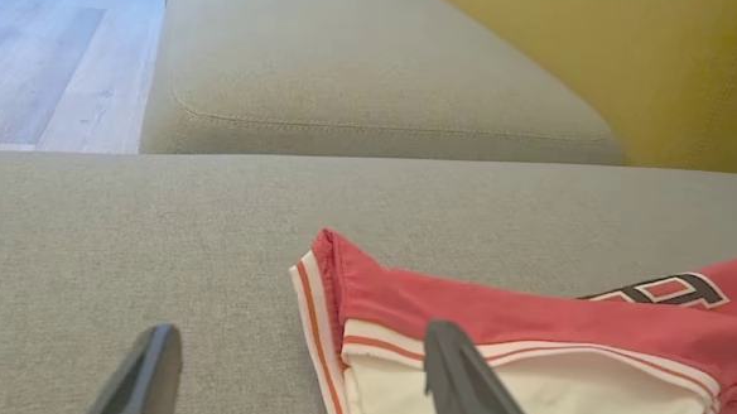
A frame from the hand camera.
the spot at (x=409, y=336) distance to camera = 263 millimetres
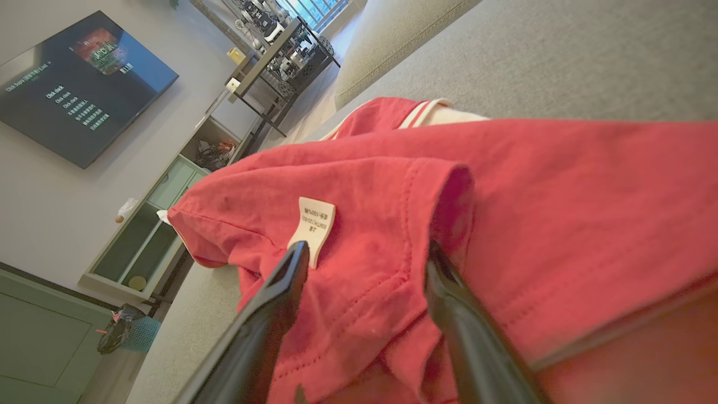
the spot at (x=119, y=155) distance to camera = 2043 millimetres
